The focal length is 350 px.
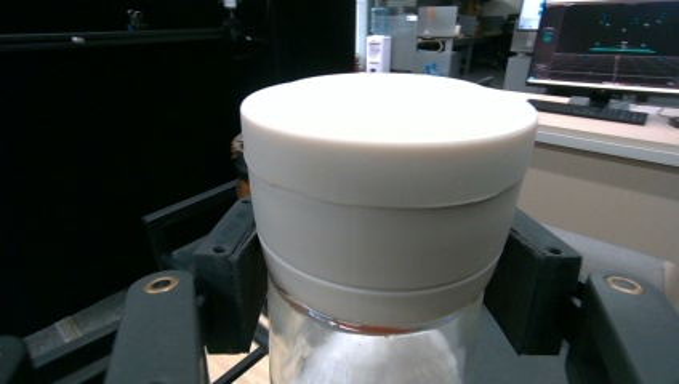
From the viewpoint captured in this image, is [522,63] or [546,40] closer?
[546,40]

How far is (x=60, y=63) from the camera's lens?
0.959 meters

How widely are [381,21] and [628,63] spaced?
10.911 ft

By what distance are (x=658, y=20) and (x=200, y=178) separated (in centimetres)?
193.7

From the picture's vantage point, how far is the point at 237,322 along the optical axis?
0.071 metres

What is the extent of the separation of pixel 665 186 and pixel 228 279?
1.552 meters

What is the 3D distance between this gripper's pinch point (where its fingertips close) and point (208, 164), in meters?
1.434

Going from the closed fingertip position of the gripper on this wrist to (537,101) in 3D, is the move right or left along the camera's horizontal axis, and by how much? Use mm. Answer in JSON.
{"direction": "right", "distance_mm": 879}

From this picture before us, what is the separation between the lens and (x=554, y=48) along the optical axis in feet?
5.086

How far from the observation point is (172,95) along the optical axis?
123.0cm

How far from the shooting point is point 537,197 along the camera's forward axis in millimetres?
1424

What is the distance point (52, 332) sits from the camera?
1.142 metres

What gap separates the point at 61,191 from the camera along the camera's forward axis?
1061 mm

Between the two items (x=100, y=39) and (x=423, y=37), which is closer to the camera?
(x=100, y=39)

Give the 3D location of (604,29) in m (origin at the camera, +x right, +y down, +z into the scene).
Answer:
(1.117, -0.685, 1.456)

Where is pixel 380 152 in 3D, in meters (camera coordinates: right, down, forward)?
(0.005, -0.005, 0.045)

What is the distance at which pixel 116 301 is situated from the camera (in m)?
1.293

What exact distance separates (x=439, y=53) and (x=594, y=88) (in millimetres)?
3011

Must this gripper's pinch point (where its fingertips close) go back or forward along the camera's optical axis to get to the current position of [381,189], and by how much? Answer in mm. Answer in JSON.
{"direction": "back", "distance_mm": 65}

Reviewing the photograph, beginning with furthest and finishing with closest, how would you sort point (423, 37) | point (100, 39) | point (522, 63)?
point (423, 37), point (522, 63), point (100, 39)

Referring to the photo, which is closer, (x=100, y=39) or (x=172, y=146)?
(x=100, y=39)

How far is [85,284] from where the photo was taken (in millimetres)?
1202

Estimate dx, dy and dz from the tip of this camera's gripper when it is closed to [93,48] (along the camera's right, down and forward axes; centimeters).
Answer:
(-72.3, -42.3, 89.2)

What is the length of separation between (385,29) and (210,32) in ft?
11.982

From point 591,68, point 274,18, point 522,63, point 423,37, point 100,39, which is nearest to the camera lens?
point 100,39

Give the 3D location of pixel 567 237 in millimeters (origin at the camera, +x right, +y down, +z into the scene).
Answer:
(916, 184, 1388)

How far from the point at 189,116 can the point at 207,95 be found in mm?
106
